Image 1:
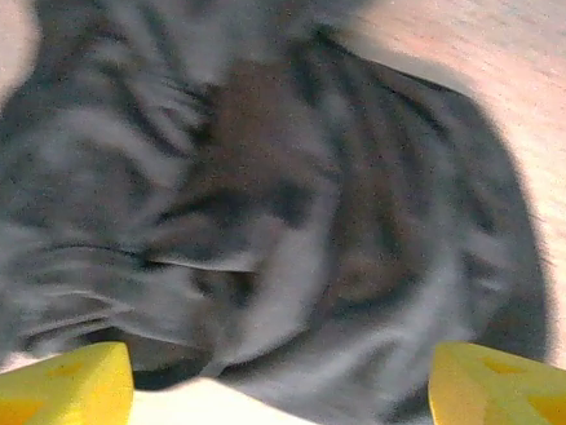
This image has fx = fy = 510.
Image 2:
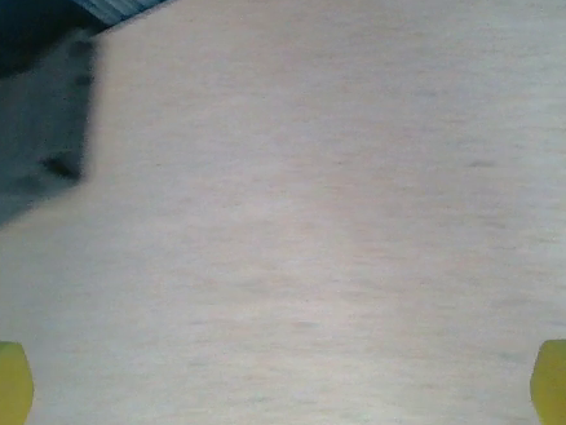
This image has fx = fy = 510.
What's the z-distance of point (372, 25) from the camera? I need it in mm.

434 millimetres.

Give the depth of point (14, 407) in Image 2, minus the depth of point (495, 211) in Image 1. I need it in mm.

-153 millimetres.

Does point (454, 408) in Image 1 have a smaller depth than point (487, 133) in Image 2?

Yes.

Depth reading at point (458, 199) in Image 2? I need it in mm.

358 millimetres.

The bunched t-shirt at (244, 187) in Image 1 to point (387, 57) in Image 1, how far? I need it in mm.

108 millimetres.

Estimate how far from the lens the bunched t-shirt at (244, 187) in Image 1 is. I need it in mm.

249 millimetres.

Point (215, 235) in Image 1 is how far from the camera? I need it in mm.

251 millimetres.

